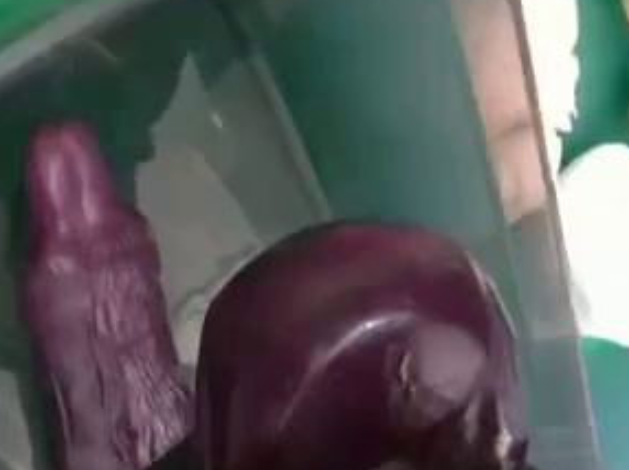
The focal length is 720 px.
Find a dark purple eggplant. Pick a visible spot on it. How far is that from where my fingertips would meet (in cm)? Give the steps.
Where the fingertips would meet: at (312, 461), depth ~ 11.0 cm
Dark purple eggplant: at (95, 304), depth ~ 15.2 cm
Forward = object depth - fingertip depth = 15.2 - 11.0 = 4.2 cm
Right of the fingertips ~ -4.2 cm
Down from the fingertips ~ -2.6 cm
Total distance = sqrt(forward**2 + right**2 + down**2) = sqrt(4.2**2 + (-4.2)**2 + (-2.6)**2) = 6.5 cm
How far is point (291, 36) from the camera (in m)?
0.16
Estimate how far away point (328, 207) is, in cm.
18.1
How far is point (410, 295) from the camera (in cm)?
7.2
